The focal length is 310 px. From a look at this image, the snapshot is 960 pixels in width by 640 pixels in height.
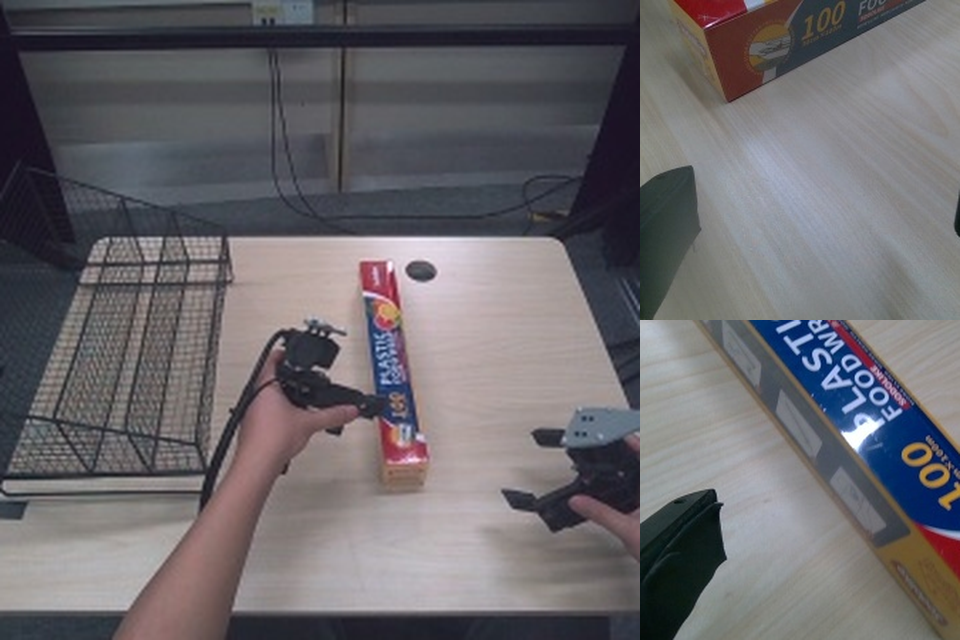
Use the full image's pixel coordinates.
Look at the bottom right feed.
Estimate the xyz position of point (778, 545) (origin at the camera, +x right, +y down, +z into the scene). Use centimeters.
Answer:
(-1.1, 3.4, 16.5)

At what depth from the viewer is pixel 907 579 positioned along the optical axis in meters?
0.15

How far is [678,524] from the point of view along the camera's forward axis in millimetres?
76

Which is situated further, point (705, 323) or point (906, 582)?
point (705, 323)

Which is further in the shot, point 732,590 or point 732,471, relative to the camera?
point 732,471

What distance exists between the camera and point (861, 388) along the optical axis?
147 mm

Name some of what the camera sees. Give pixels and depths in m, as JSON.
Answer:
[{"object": "box", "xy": [875, 474], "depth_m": 0.132}]

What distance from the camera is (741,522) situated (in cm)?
16.6

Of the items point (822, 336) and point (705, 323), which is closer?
point (822, 336)

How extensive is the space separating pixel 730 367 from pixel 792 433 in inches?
2.50

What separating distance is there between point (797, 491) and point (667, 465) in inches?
2.74

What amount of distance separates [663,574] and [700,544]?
0.01 m

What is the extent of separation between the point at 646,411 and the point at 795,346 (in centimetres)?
9.1

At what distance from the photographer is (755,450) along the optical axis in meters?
0.18

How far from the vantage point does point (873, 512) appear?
14.9cm

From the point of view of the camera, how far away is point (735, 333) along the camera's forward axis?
0.565ft

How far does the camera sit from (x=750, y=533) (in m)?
0.16

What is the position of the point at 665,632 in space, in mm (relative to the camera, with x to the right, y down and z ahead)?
(-28, 32, 68)
